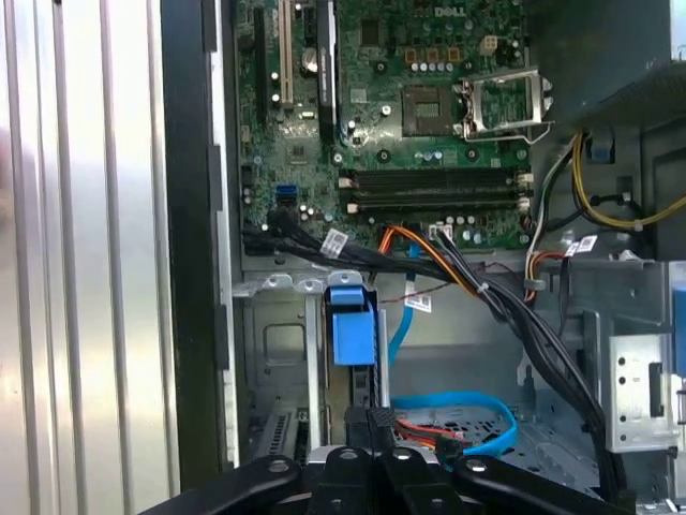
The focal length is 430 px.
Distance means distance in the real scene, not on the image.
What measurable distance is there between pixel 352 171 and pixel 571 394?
21.9cm

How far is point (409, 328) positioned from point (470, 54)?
0.242 metres

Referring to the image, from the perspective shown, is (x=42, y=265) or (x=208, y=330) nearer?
(x=208, y=330)

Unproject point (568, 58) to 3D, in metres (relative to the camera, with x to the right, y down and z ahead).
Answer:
(0.169, -0.153, 0.312)

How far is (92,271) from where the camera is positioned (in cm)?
36.6

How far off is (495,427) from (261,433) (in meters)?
0.194

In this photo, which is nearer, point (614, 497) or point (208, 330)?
point (208, 330)

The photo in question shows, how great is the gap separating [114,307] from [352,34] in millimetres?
310

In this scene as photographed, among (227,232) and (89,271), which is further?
(89,271)

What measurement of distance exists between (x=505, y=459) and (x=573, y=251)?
0.511ft

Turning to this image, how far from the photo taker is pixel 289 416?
34.9 centimetres

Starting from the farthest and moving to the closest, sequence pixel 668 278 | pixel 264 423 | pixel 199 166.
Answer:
pixel 264 423
pixel 668 278
pixel 199 166

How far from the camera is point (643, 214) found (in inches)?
14.59

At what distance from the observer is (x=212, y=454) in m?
0.198

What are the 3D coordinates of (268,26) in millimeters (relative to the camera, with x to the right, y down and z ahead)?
(-60, -197, 350)

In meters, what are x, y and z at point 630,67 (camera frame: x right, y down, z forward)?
(0.173, -0.117, 0.250)

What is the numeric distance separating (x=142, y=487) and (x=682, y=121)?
543mm

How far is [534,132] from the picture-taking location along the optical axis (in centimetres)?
34.6

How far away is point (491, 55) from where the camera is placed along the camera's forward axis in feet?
1.172

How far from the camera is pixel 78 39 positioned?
0.366 m

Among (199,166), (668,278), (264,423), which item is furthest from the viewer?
(264,423)

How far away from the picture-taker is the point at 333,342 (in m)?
0.215

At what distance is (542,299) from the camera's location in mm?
332
